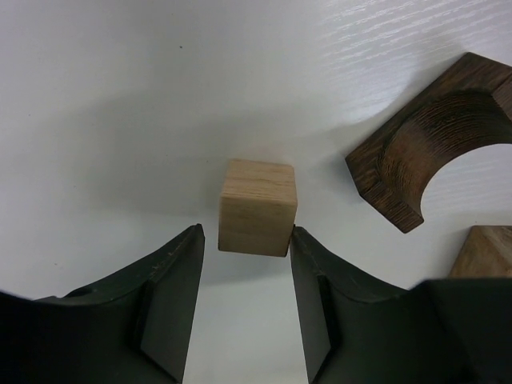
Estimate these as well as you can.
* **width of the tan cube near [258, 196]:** 3.0 centimeters.
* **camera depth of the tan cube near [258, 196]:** 12.5 centimeters.
